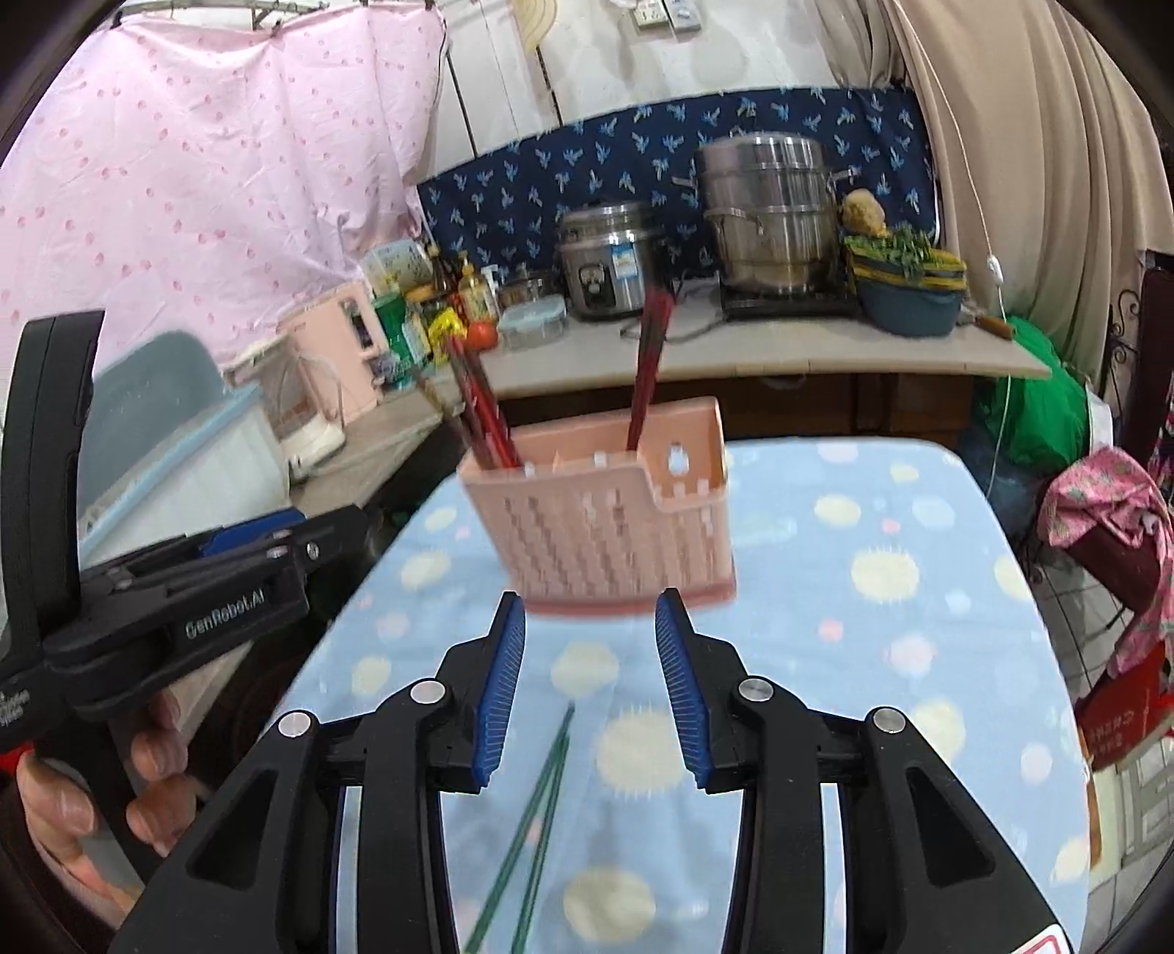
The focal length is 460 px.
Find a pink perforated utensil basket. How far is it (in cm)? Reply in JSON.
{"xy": [596, 525], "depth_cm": 31.2}
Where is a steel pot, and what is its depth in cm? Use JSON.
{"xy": [768, 197], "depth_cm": 64.1}
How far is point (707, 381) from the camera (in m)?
0.759
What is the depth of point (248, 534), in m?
0.114
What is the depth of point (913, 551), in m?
0.323
